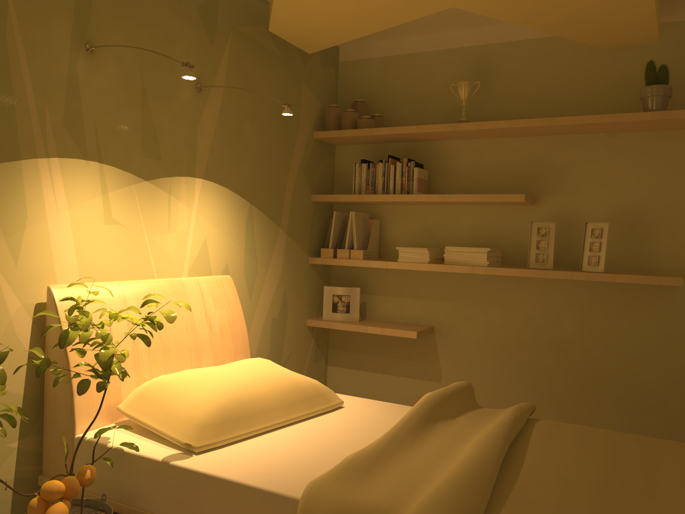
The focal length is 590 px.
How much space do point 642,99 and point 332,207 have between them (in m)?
1.95

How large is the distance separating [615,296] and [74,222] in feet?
8.93

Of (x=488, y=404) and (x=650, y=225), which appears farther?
(x=488, y=404)

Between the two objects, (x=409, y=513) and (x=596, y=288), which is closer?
(x=409, y=513)

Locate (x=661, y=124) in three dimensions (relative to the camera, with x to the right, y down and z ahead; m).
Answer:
(1.61, -0.67, 2.99)

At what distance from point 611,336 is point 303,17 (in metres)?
2.33

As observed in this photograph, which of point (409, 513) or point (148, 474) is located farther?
point (148, 474)

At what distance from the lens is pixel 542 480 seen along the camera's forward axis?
1.71 m

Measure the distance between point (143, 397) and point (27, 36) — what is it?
1.33 meters

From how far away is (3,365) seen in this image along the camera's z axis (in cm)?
203

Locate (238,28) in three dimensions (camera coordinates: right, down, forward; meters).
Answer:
(-0.54, -1.18, 3.06)

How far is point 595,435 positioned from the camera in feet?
7.04

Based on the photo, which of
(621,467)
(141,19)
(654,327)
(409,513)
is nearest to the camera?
(409,513)

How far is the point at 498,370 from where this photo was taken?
3.54 meters

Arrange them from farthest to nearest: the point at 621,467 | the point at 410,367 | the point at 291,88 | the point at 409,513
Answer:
1. the point at 410,367
2. the point at 291,88
3. the point at 621,467
4. the point at 409,513

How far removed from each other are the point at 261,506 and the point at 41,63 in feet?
5.51

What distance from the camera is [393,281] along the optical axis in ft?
12.6

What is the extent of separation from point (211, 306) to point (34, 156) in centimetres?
103

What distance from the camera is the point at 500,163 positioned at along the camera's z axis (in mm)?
3526

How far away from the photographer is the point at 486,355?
3573 millimetres

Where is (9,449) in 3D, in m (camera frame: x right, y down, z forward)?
(-1.16, 0.67, 2.07)

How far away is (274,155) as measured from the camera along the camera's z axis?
11.2ft

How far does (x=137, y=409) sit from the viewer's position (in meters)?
2.13
